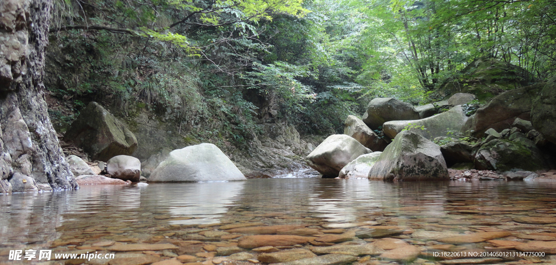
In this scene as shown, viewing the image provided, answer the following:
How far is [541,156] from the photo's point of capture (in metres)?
6.11

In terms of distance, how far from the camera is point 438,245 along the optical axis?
998 millimetres

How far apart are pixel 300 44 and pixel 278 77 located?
3.51m

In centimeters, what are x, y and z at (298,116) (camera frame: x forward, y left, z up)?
(1867, -125, 96)

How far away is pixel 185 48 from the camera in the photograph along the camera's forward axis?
778cm

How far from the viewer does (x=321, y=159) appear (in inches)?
392

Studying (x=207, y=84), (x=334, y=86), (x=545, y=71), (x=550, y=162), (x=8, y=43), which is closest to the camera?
(x=8, y=43)

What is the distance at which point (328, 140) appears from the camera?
10453mm

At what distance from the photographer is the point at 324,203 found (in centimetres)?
235

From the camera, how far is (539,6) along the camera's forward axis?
650cm

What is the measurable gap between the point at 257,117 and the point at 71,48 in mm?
8776

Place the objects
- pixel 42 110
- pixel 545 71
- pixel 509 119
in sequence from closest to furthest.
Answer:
1. pixel 42 110
2. pixel 509 119
3. pixel 545 71

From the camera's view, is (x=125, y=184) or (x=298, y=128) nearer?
(x=125, y=184)

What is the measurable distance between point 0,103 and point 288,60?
13357 mm

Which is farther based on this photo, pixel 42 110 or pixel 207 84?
pixel 207 84

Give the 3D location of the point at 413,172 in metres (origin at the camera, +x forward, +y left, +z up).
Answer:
(5.96, -2.58, -0.77)

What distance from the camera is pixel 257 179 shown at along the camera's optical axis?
9.51 m

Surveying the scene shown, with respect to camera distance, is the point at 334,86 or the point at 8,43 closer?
the point at 8,43

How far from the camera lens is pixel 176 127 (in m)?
11.3

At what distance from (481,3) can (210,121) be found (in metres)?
9.68

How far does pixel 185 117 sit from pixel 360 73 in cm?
1268

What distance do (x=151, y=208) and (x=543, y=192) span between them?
344 cm

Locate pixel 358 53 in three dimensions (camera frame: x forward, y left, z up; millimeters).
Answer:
(18938, -4881, 4783)
